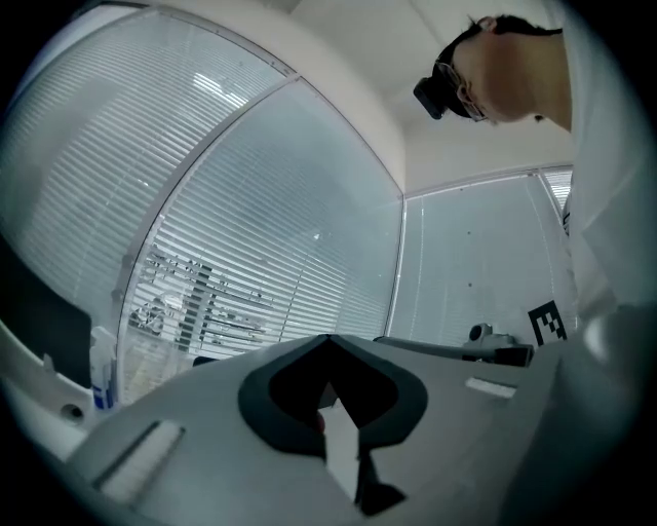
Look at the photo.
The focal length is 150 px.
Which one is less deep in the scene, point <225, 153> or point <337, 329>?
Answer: point <225, 153>
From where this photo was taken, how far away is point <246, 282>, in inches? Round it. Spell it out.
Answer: seventeen inches
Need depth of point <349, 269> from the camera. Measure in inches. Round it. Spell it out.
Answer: twenty-nine inches
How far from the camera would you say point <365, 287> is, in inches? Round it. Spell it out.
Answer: thirty-two inches
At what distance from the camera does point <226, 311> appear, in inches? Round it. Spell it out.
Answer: fifteen inches
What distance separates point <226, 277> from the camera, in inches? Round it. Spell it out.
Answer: sixteen inches
